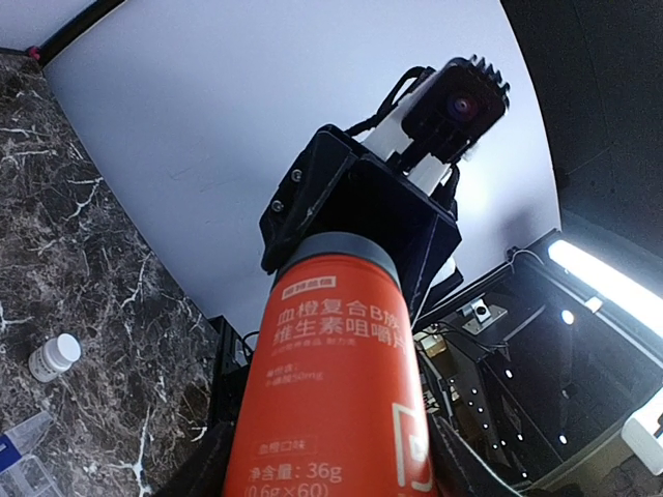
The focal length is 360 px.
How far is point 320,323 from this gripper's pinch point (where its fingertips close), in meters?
0.035

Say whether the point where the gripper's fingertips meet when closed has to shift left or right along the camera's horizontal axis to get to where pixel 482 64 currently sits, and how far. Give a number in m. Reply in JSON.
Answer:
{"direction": "right", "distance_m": 0.073}

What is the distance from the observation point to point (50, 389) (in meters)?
0.269

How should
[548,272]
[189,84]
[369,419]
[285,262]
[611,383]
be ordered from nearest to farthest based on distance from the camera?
[369,419] < [285,262] < [189,84] < [548,272] < [611,383]

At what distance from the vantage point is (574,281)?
648 millimetres

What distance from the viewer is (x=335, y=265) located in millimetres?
114

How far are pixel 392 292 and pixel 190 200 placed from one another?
0.669 meters

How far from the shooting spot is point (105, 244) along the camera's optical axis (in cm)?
49.9

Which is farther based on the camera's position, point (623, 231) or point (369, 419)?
point (623, 231)

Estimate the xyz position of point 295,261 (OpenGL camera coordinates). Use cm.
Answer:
(-0.9, -0.4, -12.5)

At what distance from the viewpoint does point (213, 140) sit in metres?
0.663

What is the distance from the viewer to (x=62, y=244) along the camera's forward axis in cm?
39.6

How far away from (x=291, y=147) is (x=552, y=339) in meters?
4.400

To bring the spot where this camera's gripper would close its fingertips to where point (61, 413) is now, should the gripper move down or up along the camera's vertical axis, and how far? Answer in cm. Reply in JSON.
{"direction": "down", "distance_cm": 11.1}

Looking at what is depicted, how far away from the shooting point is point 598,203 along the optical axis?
255.2cm

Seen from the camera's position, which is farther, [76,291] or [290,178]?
[76,291]

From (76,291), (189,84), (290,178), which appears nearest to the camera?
(290,178)

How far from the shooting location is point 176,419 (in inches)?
17.42

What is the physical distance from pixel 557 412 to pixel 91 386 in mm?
5096

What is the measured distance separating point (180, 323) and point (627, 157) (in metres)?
3.250

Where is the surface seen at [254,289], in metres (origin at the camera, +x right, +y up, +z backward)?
(-0.157, -0.090, -0.805)

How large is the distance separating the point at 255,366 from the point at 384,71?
0.706 metres

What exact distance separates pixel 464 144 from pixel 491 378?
617.6 cm

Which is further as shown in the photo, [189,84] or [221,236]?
[221,236]

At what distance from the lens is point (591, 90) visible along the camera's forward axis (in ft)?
6.846

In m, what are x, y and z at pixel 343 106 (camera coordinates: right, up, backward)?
(0.042, 0.290, -0.677)

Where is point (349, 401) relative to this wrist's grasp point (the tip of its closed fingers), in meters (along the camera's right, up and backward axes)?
(0.003, 0.021, 0.020)
